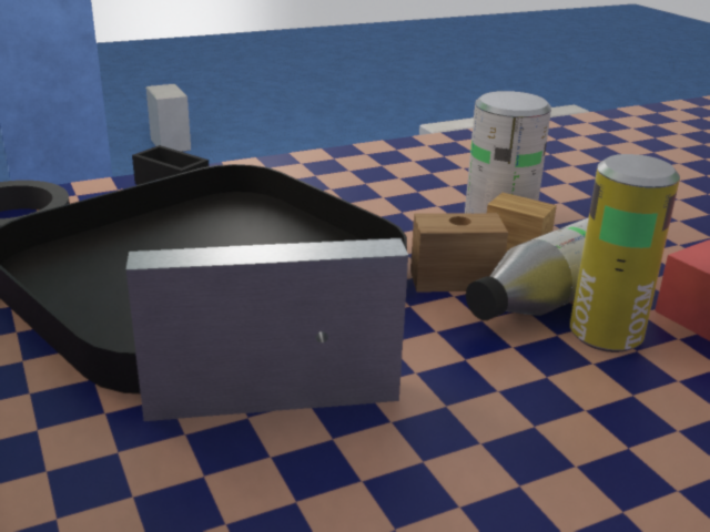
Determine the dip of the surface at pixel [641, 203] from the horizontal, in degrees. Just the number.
90
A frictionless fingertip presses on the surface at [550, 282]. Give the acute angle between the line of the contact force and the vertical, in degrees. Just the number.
67
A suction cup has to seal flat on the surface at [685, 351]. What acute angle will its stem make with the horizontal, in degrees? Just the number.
90
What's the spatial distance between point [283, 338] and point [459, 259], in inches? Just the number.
8
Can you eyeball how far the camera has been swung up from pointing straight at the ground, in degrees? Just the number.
62
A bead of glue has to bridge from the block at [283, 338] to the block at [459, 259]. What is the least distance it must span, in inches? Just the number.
5
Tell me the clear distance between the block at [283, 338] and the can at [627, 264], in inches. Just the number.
6
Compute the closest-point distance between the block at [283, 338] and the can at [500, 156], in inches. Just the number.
9
